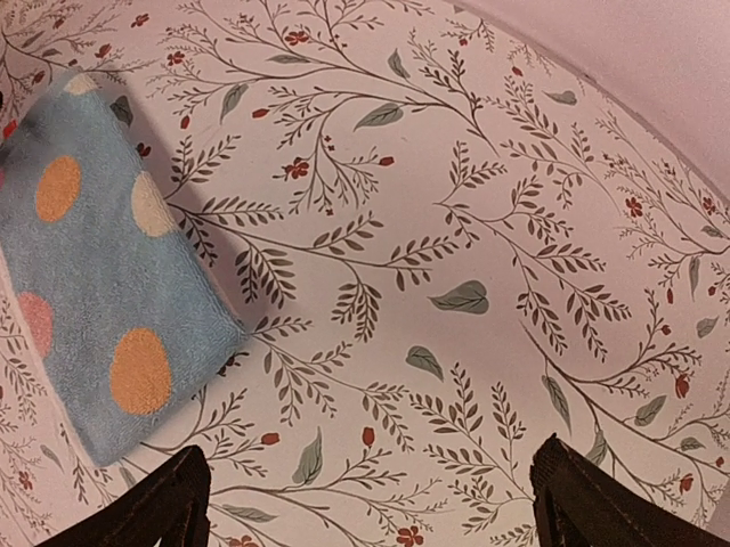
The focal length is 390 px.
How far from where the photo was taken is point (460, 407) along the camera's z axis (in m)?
0.190

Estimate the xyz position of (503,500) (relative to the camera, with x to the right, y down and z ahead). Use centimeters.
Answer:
(7.5, 12.6, 17.9)

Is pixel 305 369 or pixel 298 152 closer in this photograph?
pixel 305 369

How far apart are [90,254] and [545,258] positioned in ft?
0.854

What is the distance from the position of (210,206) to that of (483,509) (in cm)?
22.7

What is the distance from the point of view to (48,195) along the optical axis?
189 millimetres

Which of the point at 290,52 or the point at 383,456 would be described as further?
the point at 290,52

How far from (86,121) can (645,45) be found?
0.387 meters

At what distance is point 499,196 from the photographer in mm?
214

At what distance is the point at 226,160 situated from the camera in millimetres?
213

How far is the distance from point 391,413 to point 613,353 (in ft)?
0.450

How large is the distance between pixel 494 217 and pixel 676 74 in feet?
0.628

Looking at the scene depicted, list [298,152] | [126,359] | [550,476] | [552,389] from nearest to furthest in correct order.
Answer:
[550,476] < [126,359] < [552,389] < [298,152]

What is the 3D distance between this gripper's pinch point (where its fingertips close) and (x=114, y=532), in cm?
6.5

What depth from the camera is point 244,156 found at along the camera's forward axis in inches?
8.40

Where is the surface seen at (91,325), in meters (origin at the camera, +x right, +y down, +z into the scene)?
(-0.151, 0.030, 0.175)

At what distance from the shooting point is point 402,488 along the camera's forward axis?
180mm

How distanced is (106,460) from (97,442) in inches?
0.45

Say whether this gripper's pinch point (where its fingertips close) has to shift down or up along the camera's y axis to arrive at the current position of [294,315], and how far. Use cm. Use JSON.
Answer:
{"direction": "up", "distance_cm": 3.0}

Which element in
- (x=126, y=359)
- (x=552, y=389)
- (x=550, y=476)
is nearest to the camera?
(x=550, y=476)

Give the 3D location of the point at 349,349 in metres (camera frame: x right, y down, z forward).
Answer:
(-0.009, 0.040, 0.194)

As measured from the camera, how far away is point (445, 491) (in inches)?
7.07

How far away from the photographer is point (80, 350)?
0.172 m

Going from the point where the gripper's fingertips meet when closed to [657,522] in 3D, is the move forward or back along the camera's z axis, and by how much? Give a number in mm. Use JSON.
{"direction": "back", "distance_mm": 46}

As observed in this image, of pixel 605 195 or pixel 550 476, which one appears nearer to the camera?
pixel 550 476

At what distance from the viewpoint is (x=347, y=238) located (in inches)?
8.09

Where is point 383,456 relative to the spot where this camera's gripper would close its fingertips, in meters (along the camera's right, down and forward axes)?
(0.007, 0.042, 0.090)
